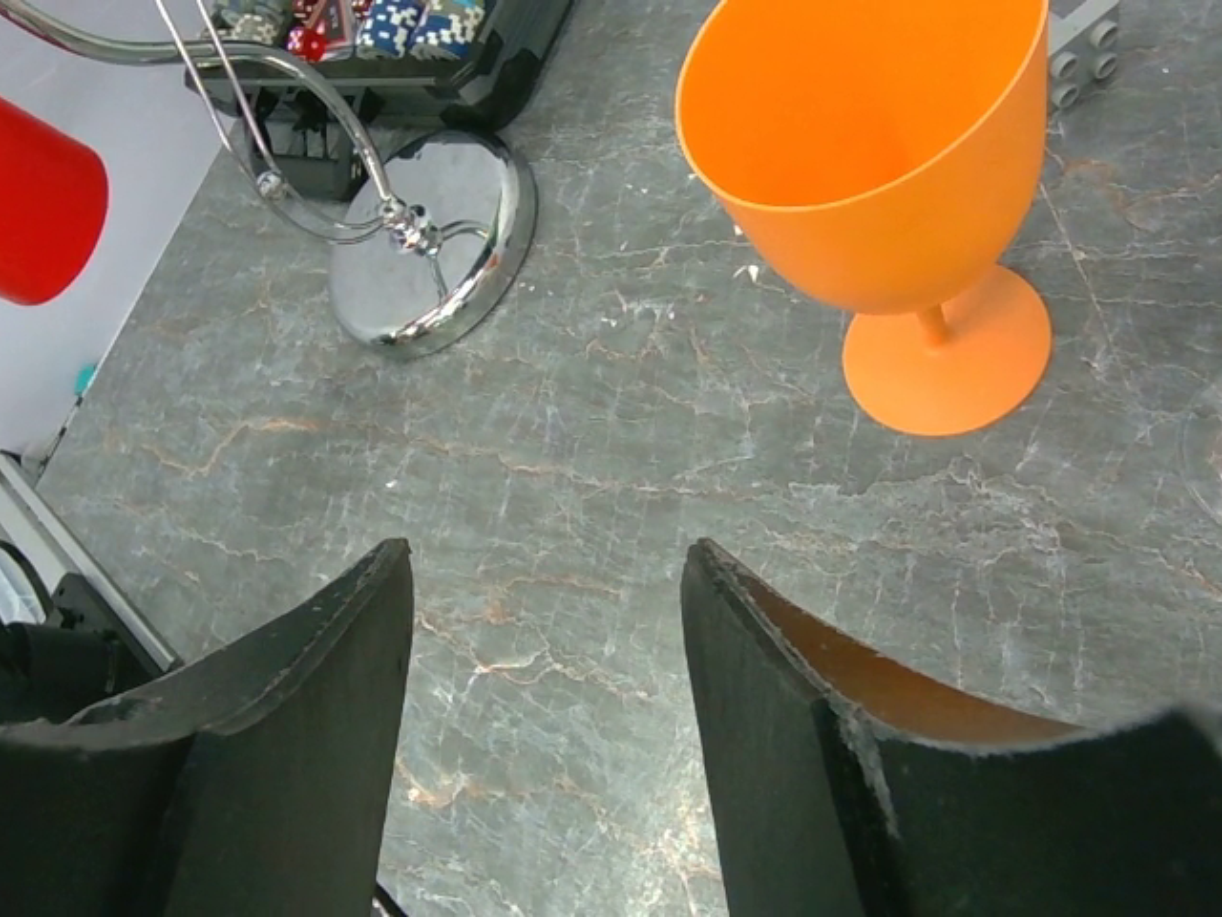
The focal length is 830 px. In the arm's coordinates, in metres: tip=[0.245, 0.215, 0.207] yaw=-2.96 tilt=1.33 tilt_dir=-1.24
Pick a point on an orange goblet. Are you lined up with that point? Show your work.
Orange goblet: at (860, 106)
Where the gripper would land if lowered vertically: (826, 683)
Offset right in the picture ~ 0.059 m
Offset up in the picture ~ 0.149 m
Picture right, in the arm's axes = (cos(yaw), sin(yaw)) = (cos(-2.96), sin(-2.96)) = (-0.984, -0.181)
Picture up, in the arm's axes = (-sin(yaw), cos(yaw)) = (0.181, -0.984)
Move = offset right * picture right + offset up * picture up = 0.059 * (-0.984, -0.181) + 0.149 * (0.181, -0.984) = (-0.031, -0.157) m
Target = tip + move = (0.245, 0.215) + (-0.031, -0.157) = (0.214, 0.058) m
Length of the move = sqrt((-0.031)**2 + (-0.157)**2) = 0.160 m
Lined up (within 0.02 m)? 0.160 >= 0.02, so no
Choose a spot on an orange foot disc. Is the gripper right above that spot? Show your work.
Orange foot disc: at (932, 390)
Where the gripper would land if lowered vertically: (826, 683)
Offset right in the picture ~ 0.055 m
Offset up in the picture ~ 0.105 m
Picture right, in the arm's axes = (cos(yaw), sin(yaw)) = (cos(-2.96), sin(-2.96)) = (-0.984, -0.181)
Picture up, in the arm's axes = (-sin(yaw), cos(yaw)) = (0.181, -0.984)
Move = offset right * picture right + offset up * picture up = 0.055 * (-0.984, -0.181) + 0.105 * (0.181, -0.984) = (-0.035, -0.113) m
Target = tip + move = (0.245, 0.215) + (-0.035, -0.113) = (0.210, 0.102) m
Length of the move = sqrt((-0.035)**2 + (-0.113)**2) = 0.118 m
Lined up (within 0.02 m)? 0.118 >= 0.02, so no
